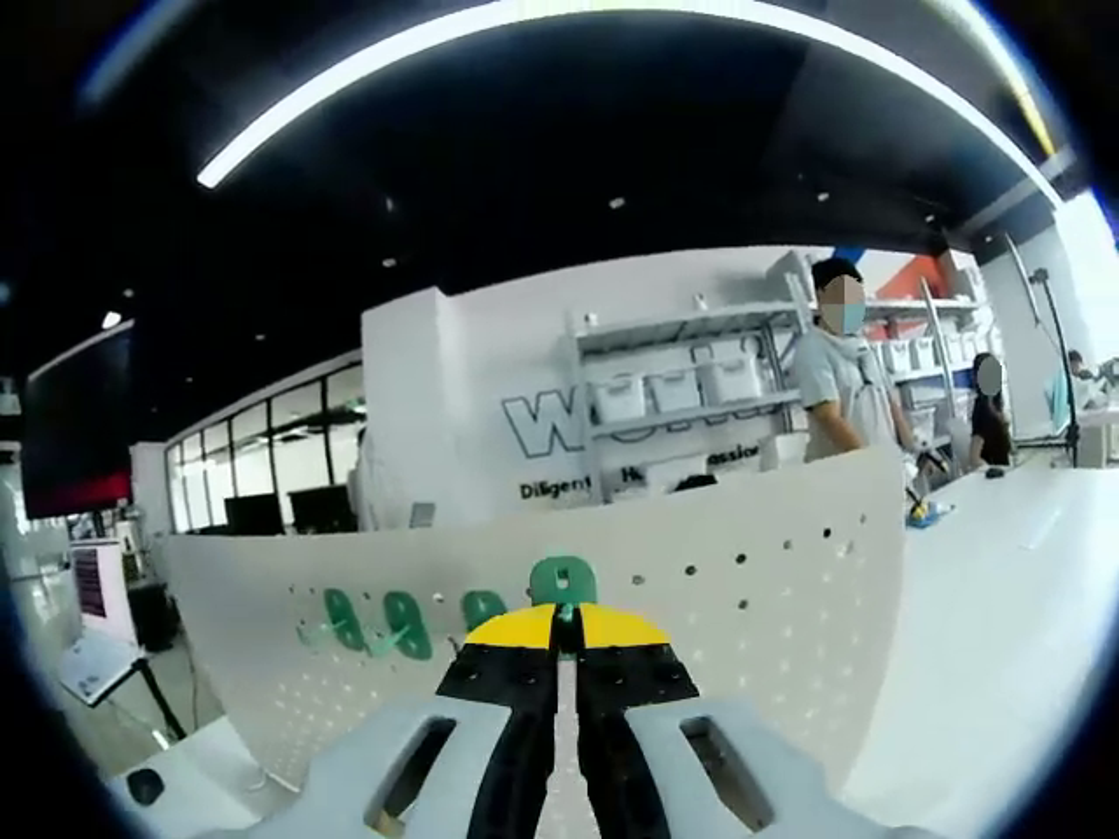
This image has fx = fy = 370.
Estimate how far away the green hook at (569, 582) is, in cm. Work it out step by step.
True size ≈ 2.4 cm
Opposite edges: (530, 582), (595, 582)
Size in pixels = 595 − 530 = 65 px
Depth = focal length × true size ÷ size in pixels = 370 × 2.4 ÷ 65 = 13.7 cm
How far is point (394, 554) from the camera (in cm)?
18.0
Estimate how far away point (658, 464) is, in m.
2.250
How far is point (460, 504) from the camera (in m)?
2.508
